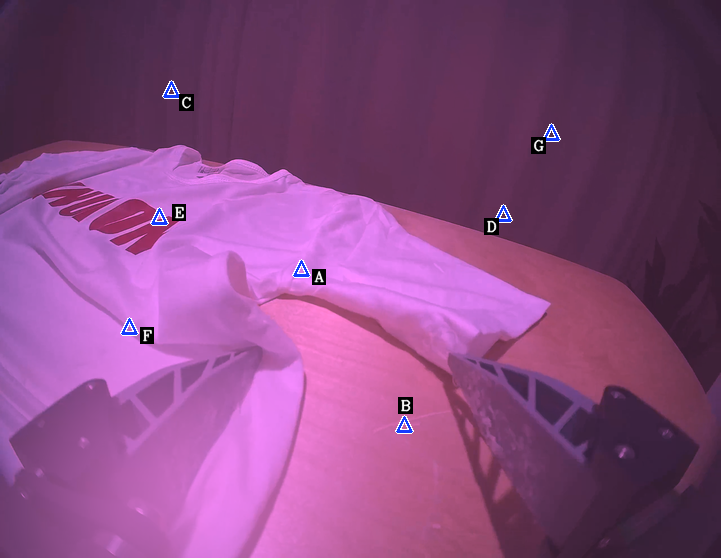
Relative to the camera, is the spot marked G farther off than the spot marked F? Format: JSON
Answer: {"answer": true}
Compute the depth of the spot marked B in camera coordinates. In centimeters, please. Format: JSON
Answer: {"answer_cm": 10.7}
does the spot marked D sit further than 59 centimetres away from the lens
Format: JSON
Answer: {"answer": true}
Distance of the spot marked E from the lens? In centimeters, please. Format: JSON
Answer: {"answer_cm": 21.5}
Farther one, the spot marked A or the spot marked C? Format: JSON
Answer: {"answer": "spot marked C"}
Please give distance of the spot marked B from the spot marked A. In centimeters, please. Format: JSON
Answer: {"answer_cm": 11.9}
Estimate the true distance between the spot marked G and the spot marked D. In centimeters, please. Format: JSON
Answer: {"answer_cm": 28.6}
